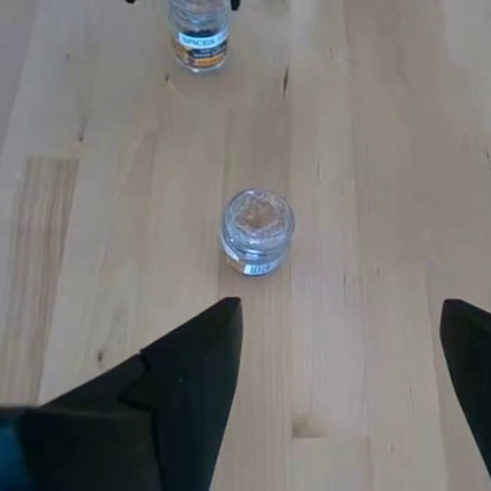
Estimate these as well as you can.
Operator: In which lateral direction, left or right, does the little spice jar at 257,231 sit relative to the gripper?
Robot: Left
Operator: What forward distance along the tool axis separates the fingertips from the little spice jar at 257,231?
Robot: About 0.128 meters
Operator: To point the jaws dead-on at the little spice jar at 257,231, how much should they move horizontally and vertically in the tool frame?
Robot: 0.036 meters left, then 0.021 meters down
